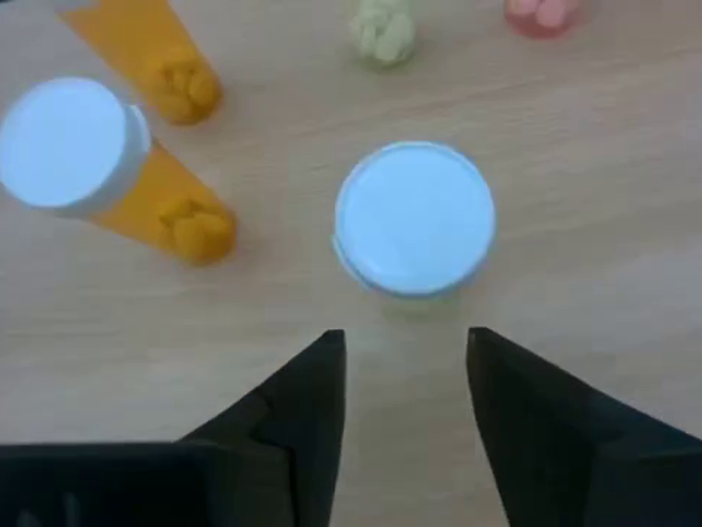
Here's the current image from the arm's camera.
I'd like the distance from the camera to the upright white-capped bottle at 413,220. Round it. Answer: 0.08 meters
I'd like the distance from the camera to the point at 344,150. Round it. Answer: 0.15 meters
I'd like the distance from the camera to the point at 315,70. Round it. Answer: 0.16 meters
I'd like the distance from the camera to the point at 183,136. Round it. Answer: 0.16 meters
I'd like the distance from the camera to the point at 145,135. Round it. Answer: 0.09 meters
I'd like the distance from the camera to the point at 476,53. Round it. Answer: 0.15 meters
